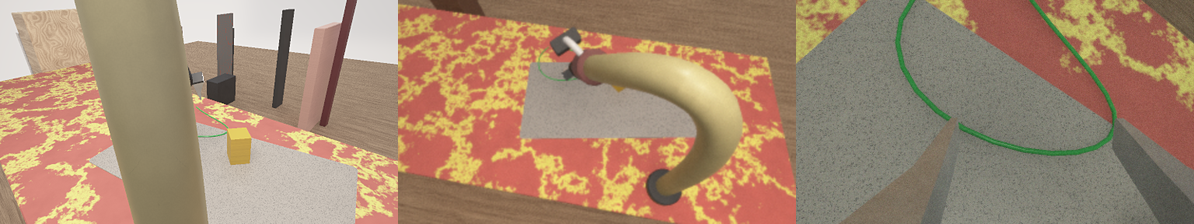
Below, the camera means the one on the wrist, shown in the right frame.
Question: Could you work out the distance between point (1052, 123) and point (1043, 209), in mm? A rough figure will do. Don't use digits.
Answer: Sixty-seven millimetres

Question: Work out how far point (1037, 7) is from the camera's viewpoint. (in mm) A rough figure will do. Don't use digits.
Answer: Three hundred eighteen millimetres

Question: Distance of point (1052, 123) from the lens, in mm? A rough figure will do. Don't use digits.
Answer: Two hundred eighty-three millimetres

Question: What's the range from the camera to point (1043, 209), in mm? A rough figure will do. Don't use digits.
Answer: Two hundred fifty-seven millimetres

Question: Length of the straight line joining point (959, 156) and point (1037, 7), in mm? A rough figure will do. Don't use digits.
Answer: One hundred fifty-four millimetres

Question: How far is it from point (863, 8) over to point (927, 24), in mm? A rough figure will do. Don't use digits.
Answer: Fifty-three millimetres

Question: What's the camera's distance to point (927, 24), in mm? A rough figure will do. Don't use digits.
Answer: Two hundred ninety-five millimetres

